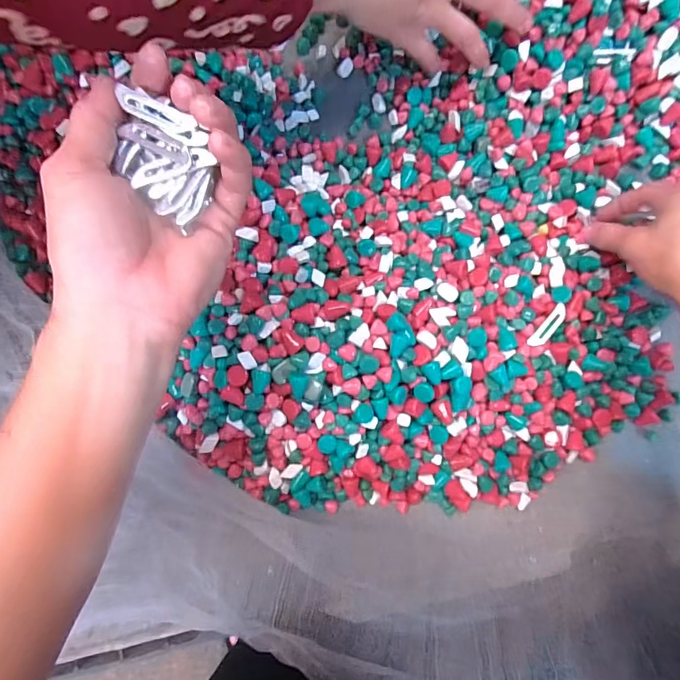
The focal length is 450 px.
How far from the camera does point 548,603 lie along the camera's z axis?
32.5 centimetres

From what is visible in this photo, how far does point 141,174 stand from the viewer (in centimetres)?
20.0

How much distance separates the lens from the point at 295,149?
376 mm

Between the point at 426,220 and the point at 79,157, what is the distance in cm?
25.6

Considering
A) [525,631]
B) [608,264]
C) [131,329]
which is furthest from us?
[608,264]

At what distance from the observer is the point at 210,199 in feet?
0.680

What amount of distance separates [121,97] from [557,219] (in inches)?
12.27

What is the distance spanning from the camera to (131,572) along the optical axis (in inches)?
13.21

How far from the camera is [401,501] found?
0.354 m

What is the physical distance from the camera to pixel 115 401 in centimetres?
18.8

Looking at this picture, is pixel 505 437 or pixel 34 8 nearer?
pixel 34 8

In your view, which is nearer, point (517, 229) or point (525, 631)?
point (525, 631)

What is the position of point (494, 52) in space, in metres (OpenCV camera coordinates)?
(0.127, -0.235, 0.366)

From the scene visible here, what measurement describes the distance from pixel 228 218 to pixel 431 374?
17.5 cm

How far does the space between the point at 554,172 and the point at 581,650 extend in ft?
1.179

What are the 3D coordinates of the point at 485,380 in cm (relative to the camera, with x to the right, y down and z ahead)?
(10.8, 3.0, 33.1)

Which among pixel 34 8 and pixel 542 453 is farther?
pixel 542 453

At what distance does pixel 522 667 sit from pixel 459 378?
0.639 ft

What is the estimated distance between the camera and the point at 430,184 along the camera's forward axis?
373 mm

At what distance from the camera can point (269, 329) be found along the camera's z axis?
301mm

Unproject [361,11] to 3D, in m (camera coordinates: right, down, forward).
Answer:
(0.015, -0.223, 0.304)

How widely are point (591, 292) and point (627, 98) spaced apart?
162 mm

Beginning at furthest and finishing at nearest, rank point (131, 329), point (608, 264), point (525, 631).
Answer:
point (608, 264) > point (525, 631) > point (131, 329)
